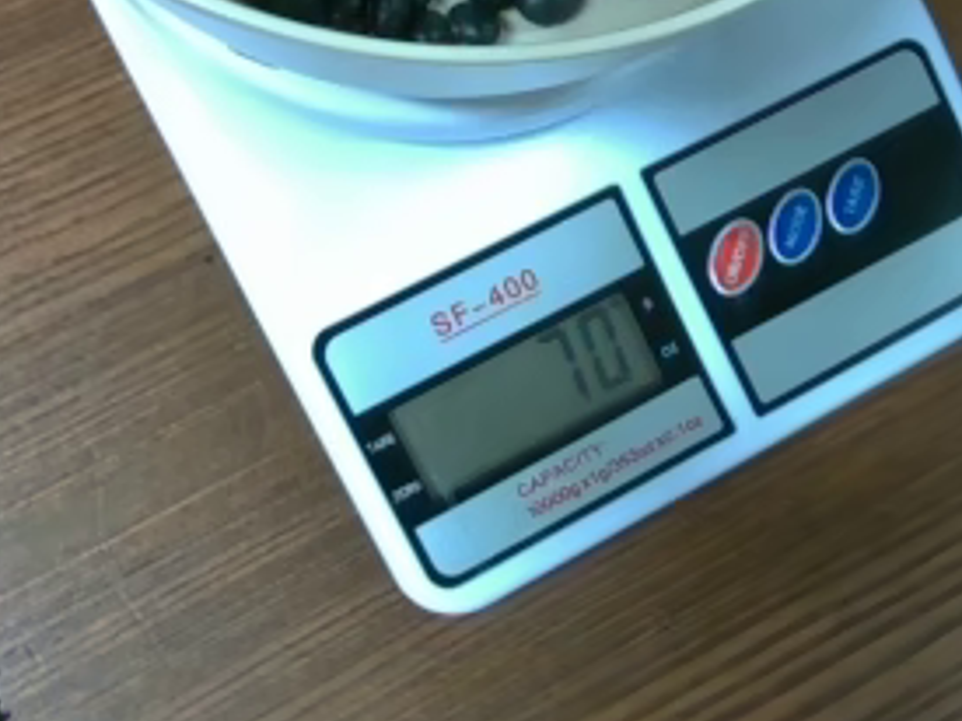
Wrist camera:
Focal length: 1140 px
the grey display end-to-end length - 2.0 inches
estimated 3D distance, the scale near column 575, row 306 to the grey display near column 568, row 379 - 0.6 inches
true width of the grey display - 0.8 inches
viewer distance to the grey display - 8.8 inches
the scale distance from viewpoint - 8.8 inches
